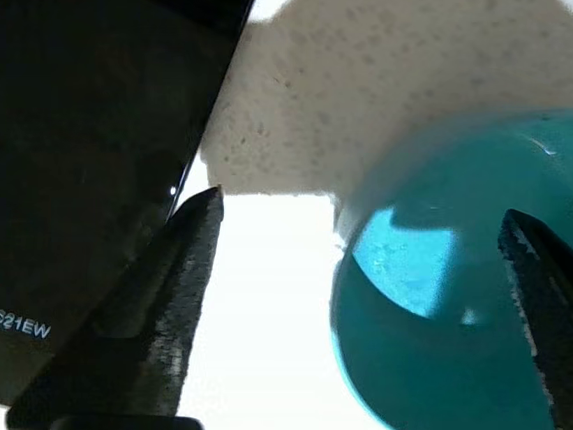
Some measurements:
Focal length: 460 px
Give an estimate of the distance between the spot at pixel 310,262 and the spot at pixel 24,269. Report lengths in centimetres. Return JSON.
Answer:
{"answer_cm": 10.8}
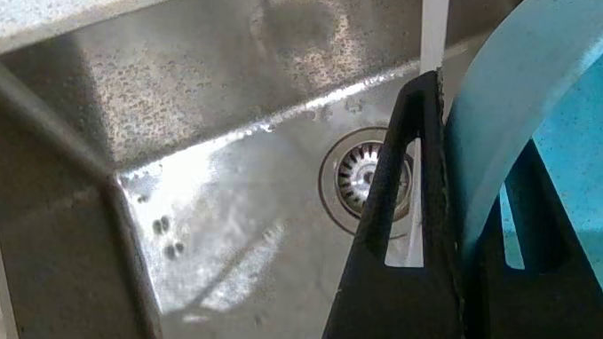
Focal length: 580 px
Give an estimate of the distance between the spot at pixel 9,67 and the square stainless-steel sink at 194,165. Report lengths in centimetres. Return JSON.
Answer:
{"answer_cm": 19.5}
